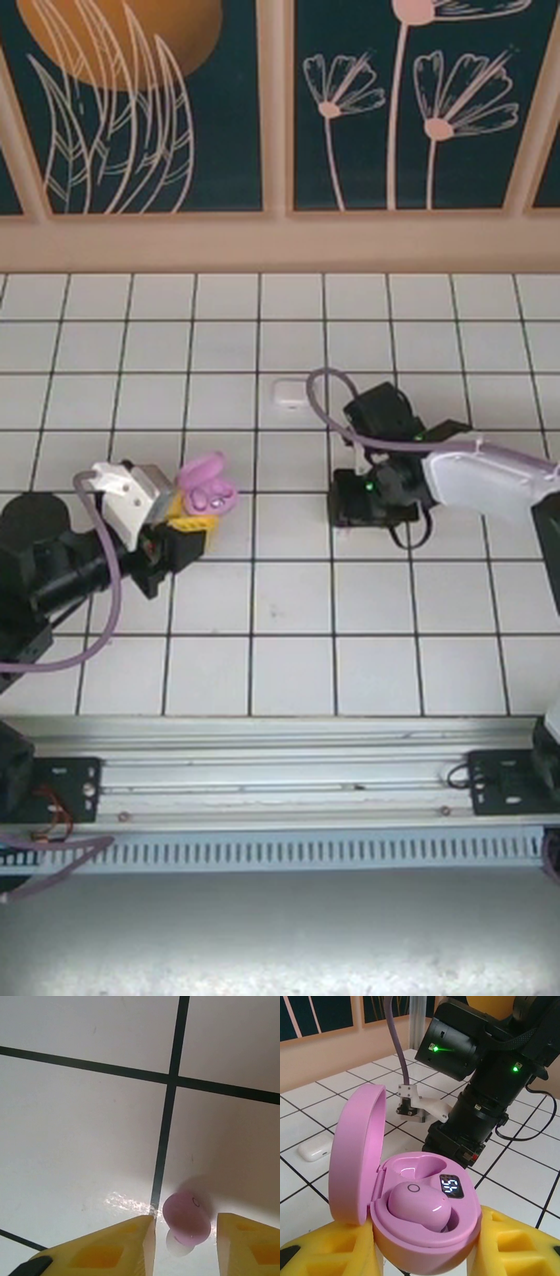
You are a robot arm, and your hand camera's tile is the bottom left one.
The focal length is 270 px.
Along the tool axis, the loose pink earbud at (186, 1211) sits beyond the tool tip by 13mm.
